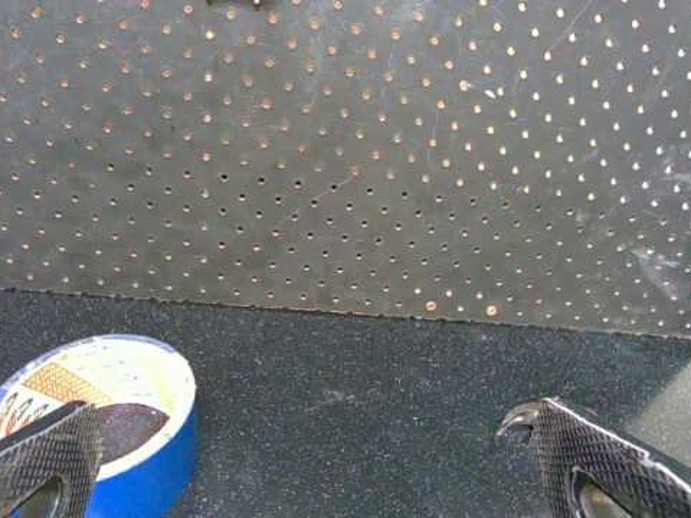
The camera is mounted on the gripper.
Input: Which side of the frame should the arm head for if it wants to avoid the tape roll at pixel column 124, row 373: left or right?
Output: right
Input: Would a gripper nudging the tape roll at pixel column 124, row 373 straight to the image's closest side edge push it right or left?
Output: left
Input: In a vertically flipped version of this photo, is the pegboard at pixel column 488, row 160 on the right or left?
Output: right
